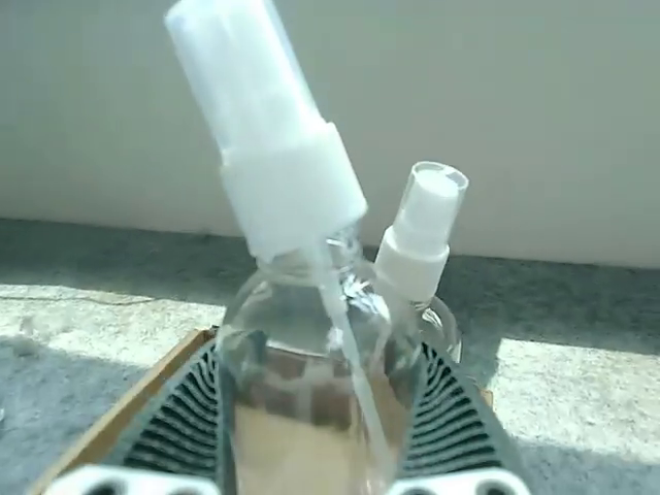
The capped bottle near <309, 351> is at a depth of 9 cm.
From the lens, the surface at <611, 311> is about 32 cm away.
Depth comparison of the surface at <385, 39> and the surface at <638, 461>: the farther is the surface at <385, 39>.
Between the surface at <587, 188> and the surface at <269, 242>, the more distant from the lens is the surface at <587, 188>.
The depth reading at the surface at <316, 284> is 9 cm.
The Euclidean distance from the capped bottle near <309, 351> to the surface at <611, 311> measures 29 cm.
